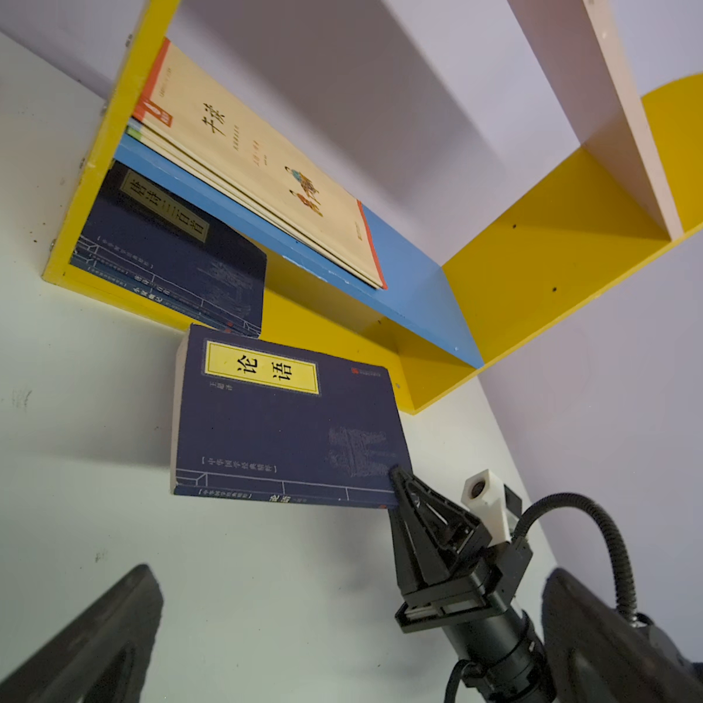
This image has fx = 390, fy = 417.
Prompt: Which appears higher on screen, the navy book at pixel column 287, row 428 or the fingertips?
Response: In the image, the navy book at pixel column 287, row 428 appears higher than the fingertips.

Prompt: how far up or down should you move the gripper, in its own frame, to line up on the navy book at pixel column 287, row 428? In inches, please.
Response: You'd move 3.2 in down.

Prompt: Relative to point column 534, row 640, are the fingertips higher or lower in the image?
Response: The fingertips are higher in the image.

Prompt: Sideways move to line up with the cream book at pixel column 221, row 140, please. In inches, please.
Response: Around 4.4 in to the left.

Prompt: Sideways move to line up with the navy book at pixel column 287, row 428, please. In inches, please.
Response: Around 1.8 in to the left.

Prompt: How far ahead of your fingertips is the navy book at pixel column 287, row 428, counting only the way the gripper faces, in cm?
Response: 17.0 cm or so.

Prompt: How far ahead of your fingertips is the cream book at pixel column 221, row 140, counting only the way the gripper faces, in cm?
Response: Around 31.7 cm to go.

